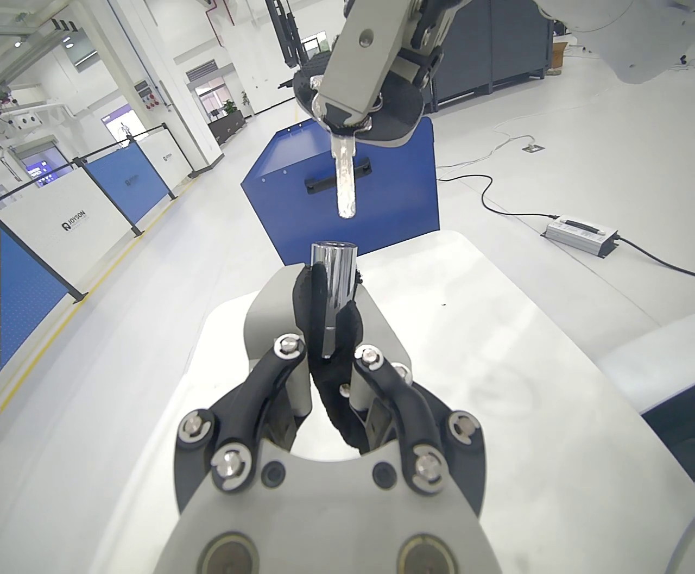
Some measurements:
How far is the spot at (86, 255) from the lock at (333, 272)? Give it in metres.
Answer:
4.038 metres
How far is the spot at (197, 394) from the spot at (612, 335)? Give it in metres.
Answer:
1.261 metres
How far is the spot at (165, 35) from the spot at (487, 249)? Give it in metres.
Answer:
7.634 metres
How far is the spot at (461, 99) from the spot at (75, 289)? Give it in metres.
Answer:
5.634 metres
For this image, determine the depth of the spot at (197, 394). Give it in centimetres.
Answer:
39.8 centimetres
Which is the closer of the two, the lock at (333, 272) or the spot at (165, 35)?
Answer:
the lock at (333, 272)
